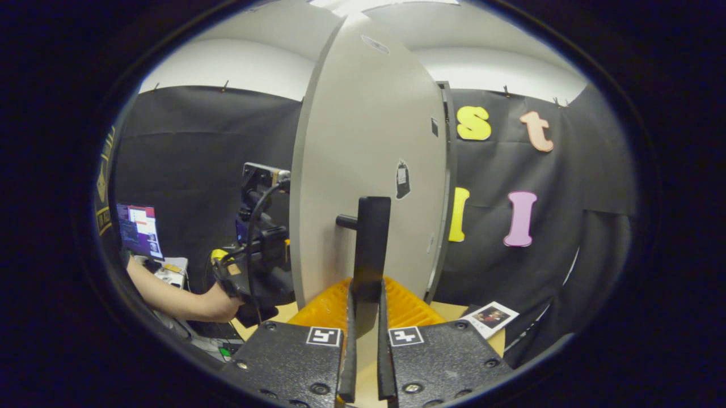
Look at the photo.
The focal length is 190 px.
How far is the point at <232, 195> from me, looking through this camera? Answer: 55.1 centimetres
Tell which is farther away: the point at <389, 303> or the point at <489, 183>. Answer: the point at <489, 183>
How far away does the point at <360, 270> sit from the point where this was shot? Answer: 11.1 centimetres
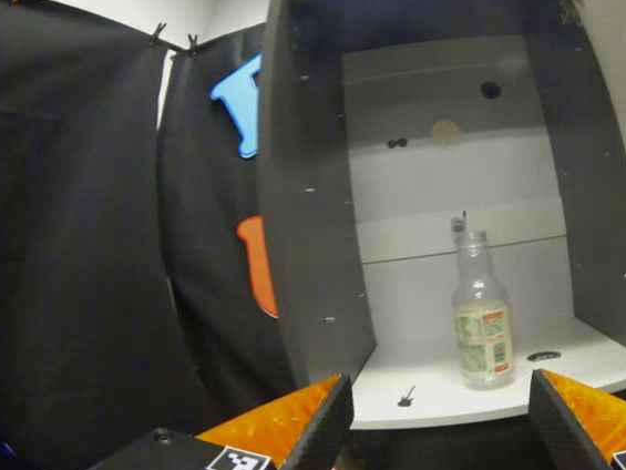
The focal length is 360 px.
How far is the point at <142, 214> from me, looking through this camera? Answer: 94.3 centimetres
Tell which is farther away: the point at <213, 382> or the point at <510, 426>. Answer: the point at <213, 382>
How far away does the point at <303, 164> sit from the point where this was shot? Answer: 40.6 centimetres
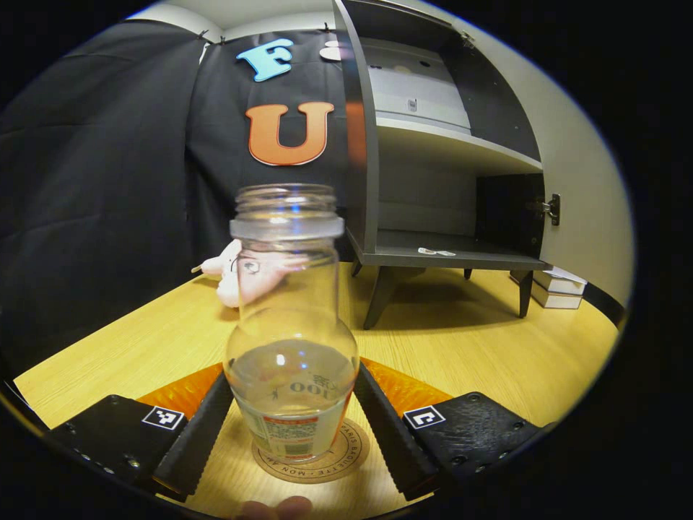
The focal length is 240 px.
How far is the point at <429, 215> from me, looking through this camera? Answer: 53.7 centimetres
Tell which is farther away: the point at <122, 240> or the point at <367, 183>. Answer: the point at <122, 240>
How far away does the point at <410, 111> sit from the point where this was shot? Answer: 49.4 centimetres
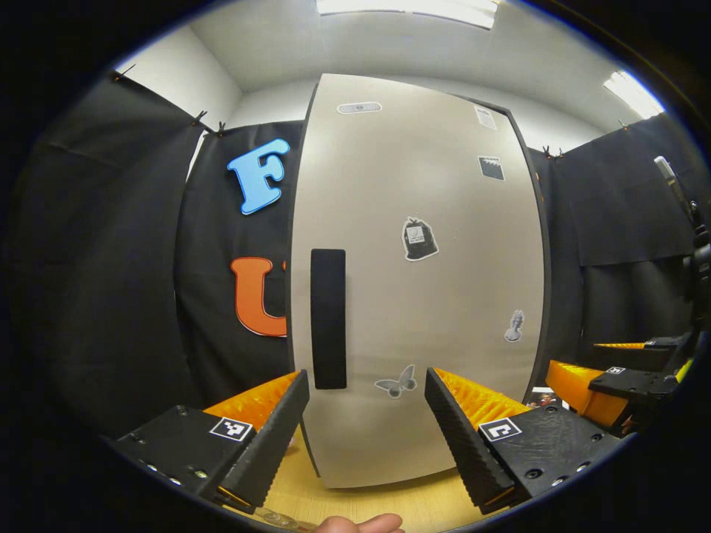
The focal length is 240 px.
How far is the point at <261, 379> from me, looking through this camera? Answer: 72.9 centimetres
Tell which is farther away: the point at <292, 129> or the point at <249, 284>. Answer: the point at <292, 129>
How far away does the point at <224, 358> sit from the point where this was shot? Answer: 73.3 centimetres
